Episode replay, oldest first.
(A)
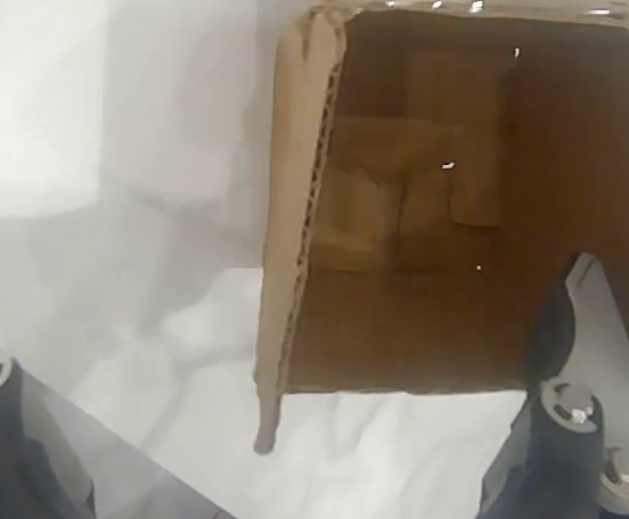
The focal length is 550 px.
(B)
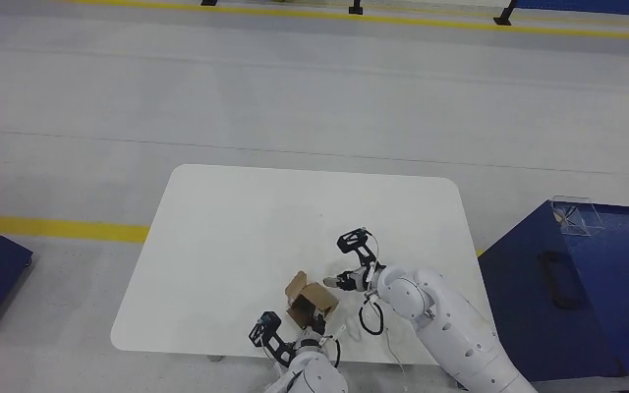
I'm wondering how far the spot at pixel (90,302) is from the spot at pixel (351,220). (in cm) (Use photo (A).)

about 9.1 cm

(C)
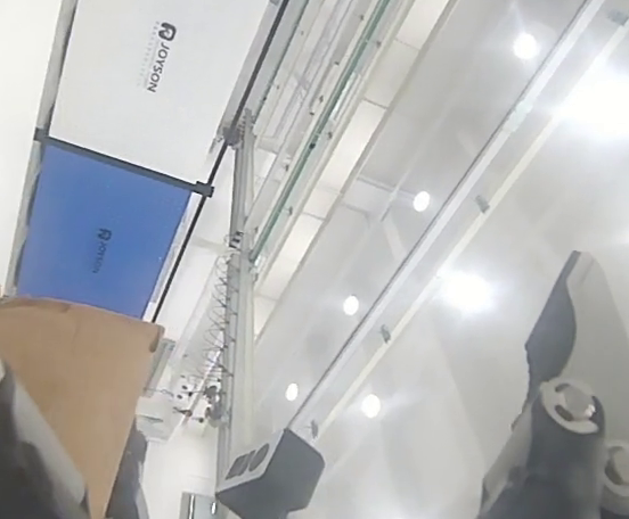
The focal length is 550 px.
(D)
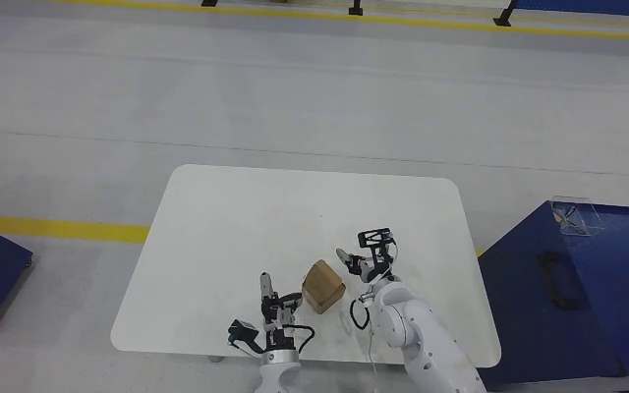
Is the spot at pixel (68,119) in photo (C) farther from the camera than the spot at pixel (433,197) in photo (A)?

yes

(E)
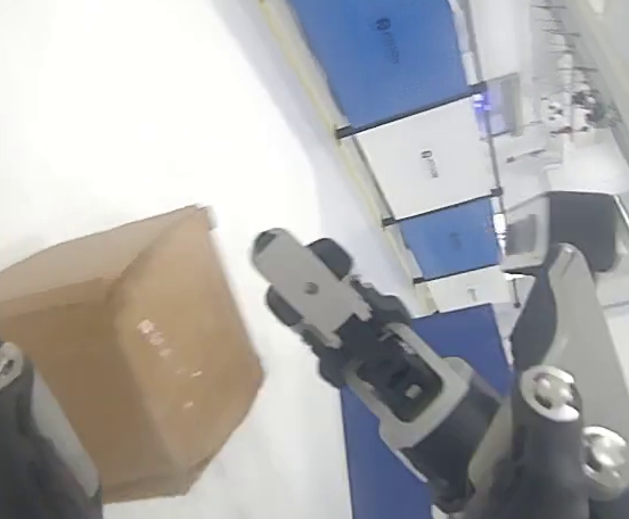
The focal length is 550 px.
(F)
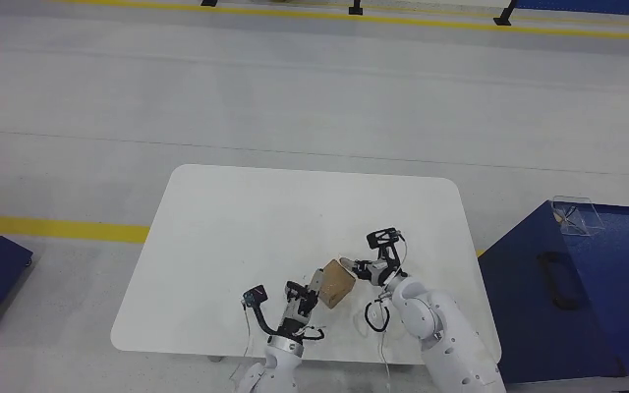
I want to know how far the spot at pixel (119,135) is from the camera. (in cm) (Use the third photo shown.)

about 327.3 cm

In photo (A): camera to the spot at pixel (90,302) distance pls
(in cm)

about 16.3 cm

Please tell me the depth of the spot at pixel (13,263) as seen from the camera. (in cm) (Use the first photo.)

about 14.7 cm

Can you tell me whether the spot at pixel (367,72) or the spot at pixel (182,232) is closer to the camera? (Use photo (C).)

the spot at pixel (182,232)

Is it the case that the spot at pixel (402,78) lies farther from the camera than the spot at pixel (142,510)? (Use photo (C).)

yes

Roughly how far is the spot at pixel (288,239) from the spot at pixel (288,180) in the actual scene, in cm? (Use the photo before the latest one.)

about 43.9 cm

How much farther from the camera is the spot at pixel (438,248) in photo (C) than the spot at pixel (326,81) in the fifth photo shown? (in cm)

167.3 cm

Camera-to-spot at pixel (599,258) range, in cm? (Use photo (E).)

about 23.5 cm

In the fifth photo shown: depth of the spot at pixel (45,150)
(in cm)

about 25.9 cm

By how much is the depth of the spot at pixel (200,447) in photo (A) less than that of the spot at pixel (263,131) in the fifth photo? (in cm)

39.5 cm

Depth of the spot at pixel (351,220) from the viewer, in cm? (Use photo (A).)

about 19.5 cm

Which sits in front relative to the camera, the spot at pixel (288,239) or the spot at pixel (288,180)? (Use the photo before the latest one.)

the spot at pixel (288,239)

